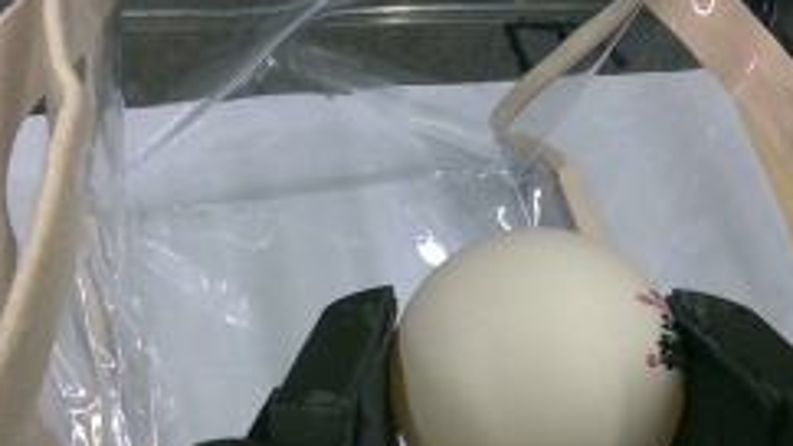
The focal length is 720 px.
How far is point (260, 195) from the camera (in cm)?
35.2
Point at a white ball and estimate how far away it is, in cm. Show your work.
Position in the image: (535, 378)
Opposite edges: (394, 375), (679, 375)
Size in the image = 679 - 394 = 285 px
Actual size ≈ 3.6 cm
Depth = focal length * actual size / size in the image = 720 * 3.6 / 285 = 9.1 cm
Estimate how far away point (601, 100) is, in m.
0.420
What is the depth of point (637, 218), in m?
0.395
